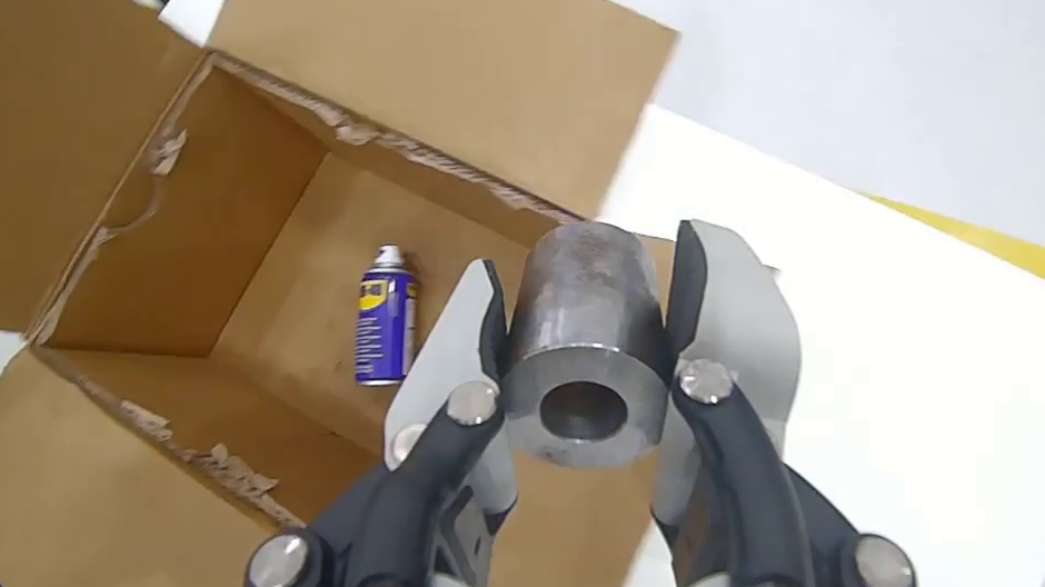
Putting the grey metal cylinder at x=586, y=345 into the spot the blue spray can at x=386, y=316 currently occupies means moving it which way in the image, left or right?
Left

For an observer way out past the grey metal cylinder at x=586, y=345 and the blue spray can at x=386, y=316, facing the camera, which would be the background object, the blue spray can at x=386, y=316 or the grey metal cylinder at x=586, y=345?
The grey metal cylinder

Drag the cardboard box at x=99, y=533 horizontally toward the nearest side edge of the frame. Which of its sides is at the front, left or right?
Left

Suppose a cable pulls the grey metal cylinder at x=586, y=345 and the blue spray can at x=386, y=316 toward the lens at the same speed. Does the grey metal cylinder at x=586, y=345 arrive first?
Yes

In the camera's image, would moving the grey metal cylinder at x=586, y=345 straight to the right head it toward the blue spray can at x=386, y=316?
No

